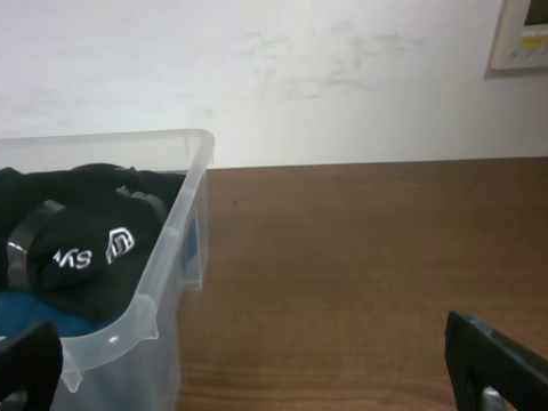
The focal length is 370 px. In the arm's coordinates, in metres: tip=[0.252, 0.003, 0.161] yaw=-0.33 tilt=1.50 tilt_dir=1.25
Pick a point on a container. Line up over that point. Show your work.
Container: pixel (121, 375)
Going straight down, the gripper lands: below the image
Error right in the image ≈ -0.068 m
Error up in the image ≈ 0.063 m
Image right, in the arm's axes = (cos(yaw), sin(yaw)) = (cos(-0.33), sin(-0.33)) = (0.946, -0.324)
Image up, in the arm's axes = (-sin(yaw), cos(yaw)) = (0.324, 0.946)
Move = error right × image right + error up × image up = -0.068 × (0.946, -0.324) + 0.063 × (0.324, 0.946) = (-0.044, 0.082) m
Goal = tip + move = (0.252, 0.003) + (-0.044, 0.082) = (0.208, 0.085) m
Length of the move = √((-0.044)² + 0.082²) = 0.093 m
Already lined up (within 0.02 m)? 0.093 ≥ 0.02, so no
